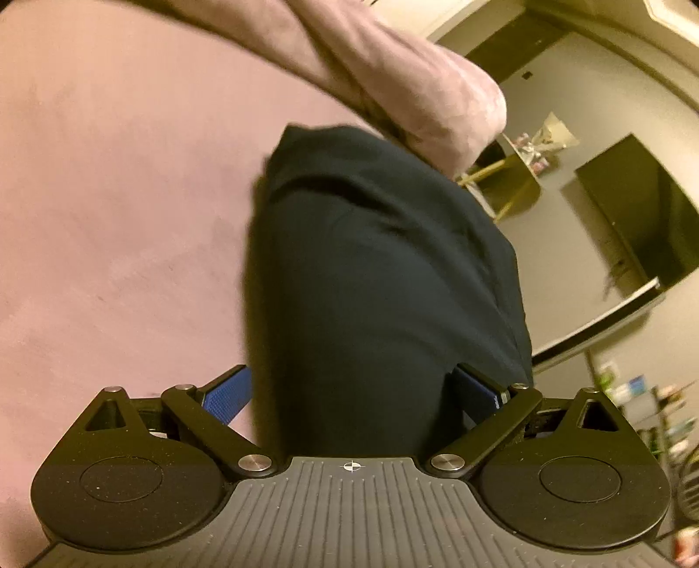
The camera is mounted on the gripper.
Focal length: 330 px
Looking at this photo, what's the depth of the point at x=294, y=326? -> Approximately 171 mm
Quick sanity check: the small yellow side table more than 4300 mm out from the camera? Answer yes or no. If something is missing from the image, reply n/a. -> No
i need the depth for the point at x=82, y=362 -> Approximately 120 mm
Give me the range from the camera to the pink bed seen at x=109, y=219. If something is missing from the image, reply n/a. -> Approximately 167 mm
